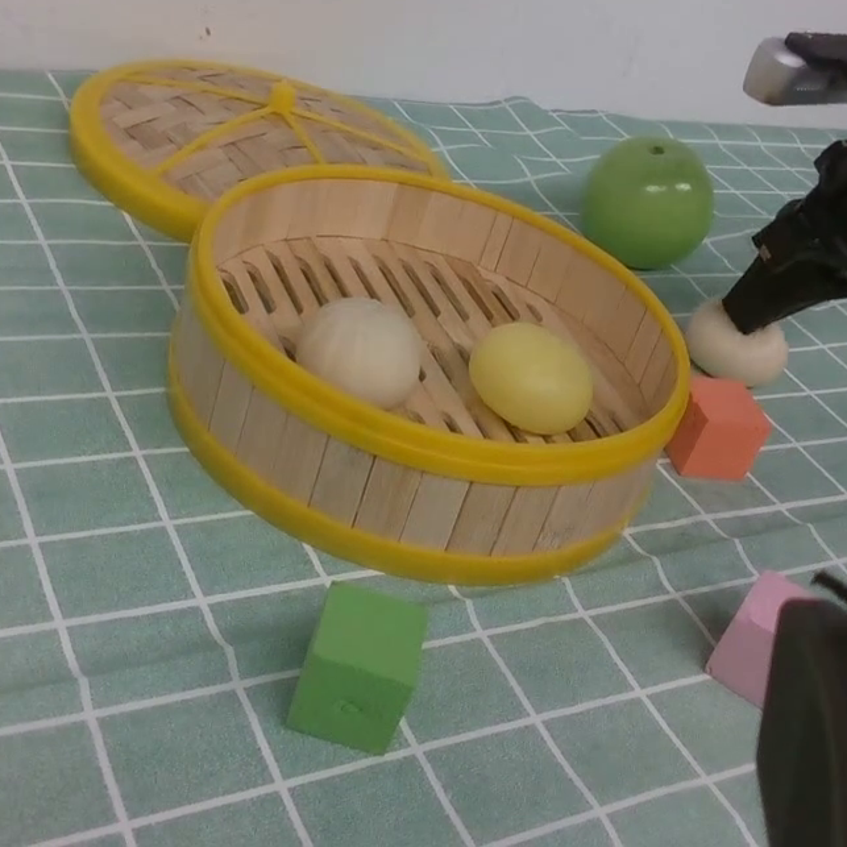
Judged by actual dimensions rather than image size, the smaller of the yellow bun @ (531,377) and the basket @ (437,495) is the yellow bun.
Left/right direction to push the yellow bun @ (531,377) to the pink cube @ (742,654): right.
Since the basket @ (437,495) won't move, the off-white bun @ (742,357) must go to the left in the image to meet it.
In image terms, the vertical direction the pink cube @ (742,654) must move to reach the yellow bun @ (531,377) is up.
